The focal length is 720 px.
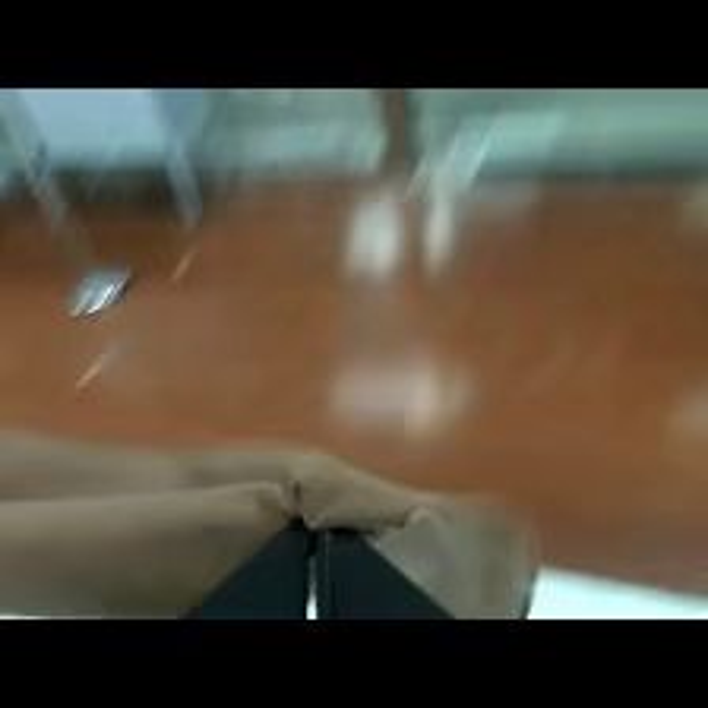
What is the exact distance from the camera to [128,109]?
1.099 m

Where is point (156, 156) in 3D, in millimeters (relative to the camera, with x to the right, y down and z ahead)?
(-242, -380, 1163)

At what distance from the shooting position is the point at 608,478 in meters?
0.625

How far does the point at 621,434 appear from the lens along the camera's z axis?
0.656m

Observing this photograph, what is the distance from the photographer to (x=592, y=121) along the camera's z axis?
0.962 meters

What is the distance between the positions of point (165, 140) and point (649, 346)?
784 millimetres

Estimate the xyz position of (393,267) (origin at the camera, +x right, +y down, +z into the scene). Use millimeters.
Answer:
(114, -167, 955)

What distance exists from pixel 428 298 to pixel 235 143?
45.5cm

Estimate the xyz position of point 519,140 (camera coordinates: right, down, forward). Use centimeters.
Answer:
(29.4, -35.0, 100.5)

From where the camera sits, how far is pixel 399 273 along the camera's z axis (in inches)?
36.99

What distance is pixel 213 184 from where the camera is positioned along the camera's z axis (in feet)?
3.909

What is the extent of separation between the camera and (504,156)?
3.368 ft

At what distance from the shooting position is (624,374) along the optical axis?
712 millimetres

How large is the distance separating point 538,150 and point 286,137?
1.221 feet

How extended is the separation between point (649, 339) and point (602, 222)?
23.9 cm

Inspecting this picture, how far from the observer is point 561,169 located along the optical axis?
101.5cm

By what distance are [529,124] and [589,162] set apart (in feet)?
0.326
